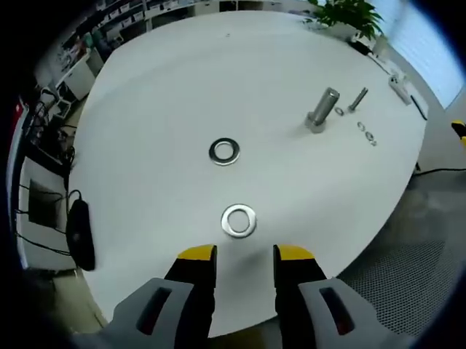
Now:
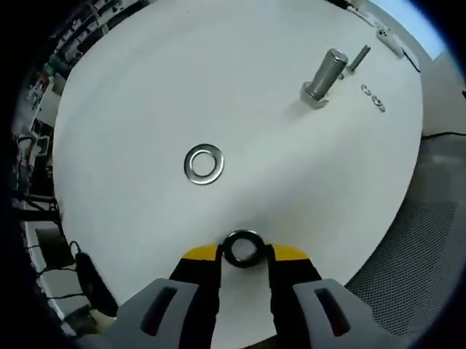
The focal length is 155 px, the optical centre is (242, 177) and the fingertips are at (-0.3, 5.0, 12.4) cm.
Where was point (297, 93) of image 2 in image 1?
[302, 119]
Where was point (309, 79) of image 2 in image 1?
[312, 110]
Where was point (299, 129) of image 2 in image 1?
[298, 145]
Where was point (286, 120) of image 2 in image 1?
[289, 137]
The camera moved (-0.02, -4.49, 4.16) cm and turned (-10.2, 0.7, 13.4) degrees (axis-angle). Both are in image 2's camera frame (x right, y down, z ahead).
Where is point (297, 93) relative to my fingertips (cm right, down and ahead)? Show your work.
Match in image 1: (302, 119)
Lens distortion: too large to triangulate
Estimated depth: about 14.6 cm
Right of the camera: about 6.1 cm
Down from the camera: about -9.4 cm
Offset = (right, down, depth) - fingertips = (6.1, -9.4, 14.6) - (-0.3, 5.0, 12.4) = (6.4, -14.4, 2.2) cm
If I closed now, would that point be between the fingertips? no
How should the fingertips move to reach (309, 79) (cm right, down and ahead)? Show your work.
Match in image 1: (312, 110)
Lens distortion: too large to triangulate
Estimated depth: about 14.9 cm
Right of the camera: about 8.1 cm
Down from the camera: about -12.1 cm
Offset = (right, down, depth) - fingertips = (8.1, -12.1, 14.9) - (-0.3, 5.0, 12.4) = (8.4, -17.1, 2.5) cm
If I closed now, would that point be between the fingertips? no
